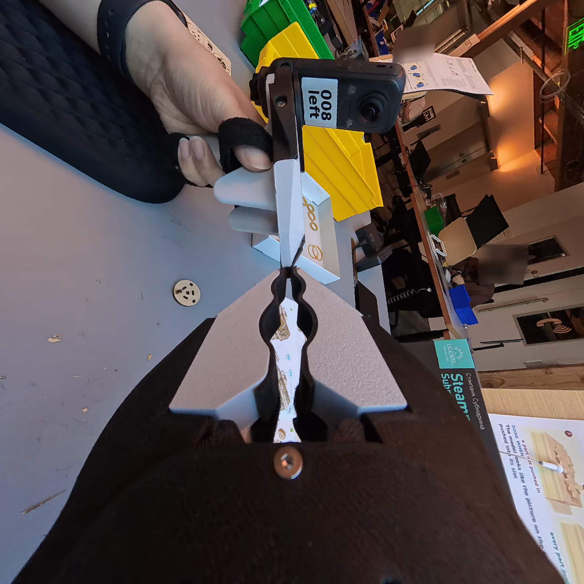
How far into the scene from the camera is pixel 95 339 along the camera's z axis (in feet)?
0.569

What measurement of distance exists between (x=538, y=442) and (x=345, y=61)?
0.466 metres

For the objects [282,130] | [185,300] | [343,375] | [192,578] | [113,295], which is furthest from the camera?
[185,300]

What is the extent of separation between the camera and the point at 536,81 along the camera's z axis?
14.764ft

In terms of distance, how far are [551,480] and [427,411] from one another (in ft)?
1.296

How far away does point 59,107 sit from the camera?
181 millimetres

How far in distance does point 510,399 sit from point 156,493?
1.472ft

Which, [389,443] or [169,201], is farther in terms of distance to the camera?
[169,201]

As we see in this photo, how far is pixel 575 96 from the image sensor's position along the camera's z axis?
3.867 metres

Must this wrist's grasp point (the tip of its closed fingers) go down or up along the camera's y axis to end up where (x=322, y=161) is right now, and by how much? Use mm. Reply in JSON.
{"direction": "up", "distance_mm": 213}

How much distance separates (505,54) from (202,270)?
740.0cm

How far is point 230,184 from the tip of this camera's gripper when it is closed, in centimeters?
7.1

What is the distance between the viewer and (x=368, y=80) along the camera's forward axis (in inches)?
7.17

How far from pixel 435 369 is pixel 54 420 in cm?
38.9

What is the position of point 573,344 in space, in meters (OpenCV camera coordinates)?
(3.712, 0.695, 3.227)

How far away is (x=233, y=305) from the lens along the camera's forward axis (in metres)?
0.103

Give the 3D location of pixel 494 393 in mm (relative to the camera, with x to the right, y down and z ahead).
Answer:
(285, 143, 345)

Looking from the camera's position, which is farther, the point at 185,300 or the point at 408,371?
the point at 185,300

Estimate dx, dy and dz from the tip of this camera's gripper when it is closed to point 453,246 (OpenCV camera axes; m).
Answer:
(1.289, -0.351, 1.795)

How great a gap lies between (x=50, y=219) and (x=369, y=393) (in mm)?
234

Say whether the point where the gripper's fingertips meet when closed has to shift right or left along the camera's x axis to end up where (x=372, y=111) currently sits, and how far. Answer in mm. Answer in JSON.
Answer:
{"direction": "right", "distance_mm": 67}

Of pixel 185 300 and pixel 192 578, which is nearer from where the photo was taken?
pixel 192 578

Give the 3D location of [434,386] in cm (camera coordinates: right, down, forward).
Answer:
(4.1, 2.7, 7.0)

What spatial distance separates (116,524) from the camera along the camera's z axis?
0.139 feet

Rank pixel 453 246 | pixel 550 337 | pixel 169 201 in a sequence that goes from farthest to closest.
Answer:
pixel 550 337, pixel 453 246, pixel 169 201

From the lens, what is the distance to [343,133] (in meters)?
0.567

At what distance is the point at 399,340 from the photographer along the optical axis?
2.001m
